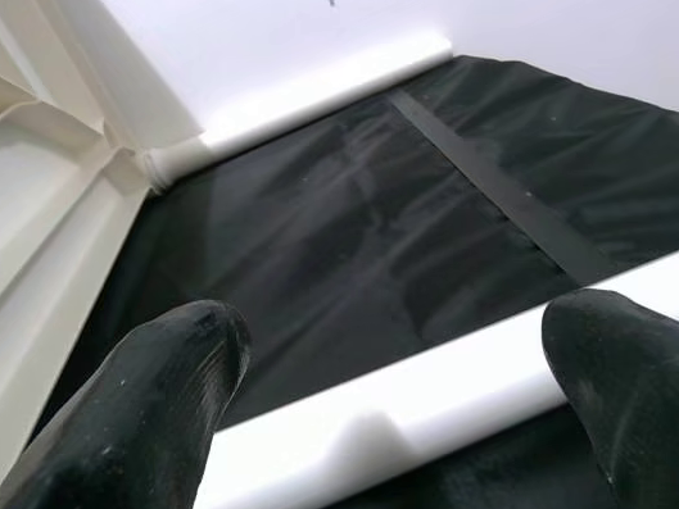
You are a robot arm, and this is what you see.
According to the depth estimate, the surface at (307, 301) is 308 millimeters from the camera.
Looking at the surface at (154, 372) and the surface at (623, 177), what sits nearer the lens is the surface at (154, 372).
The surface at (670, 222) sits 250 millimeters from the camera.
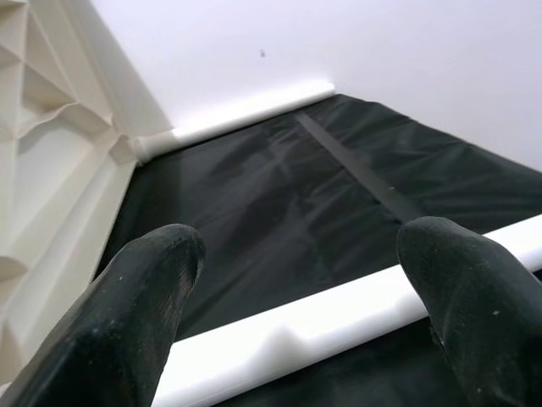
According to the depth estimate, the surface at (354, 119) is 544 millimeters from the camera.
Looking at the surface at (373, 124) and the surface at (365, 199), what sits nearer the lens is the surface at (365, 199).
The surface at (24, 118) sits 328 millimeters from the camera.
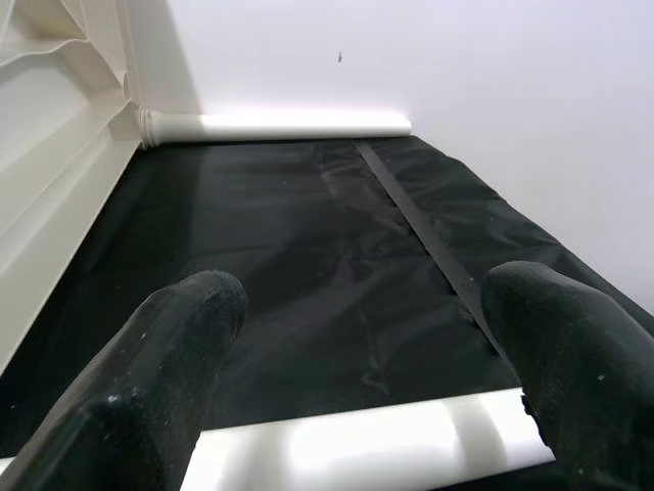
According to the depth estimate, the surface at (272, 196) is 448 millimeters from the camera.
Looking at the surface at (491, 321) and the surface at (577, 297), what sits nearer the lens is the surface at (577, 297).
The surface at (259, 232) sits 377 millimeters from the camera.
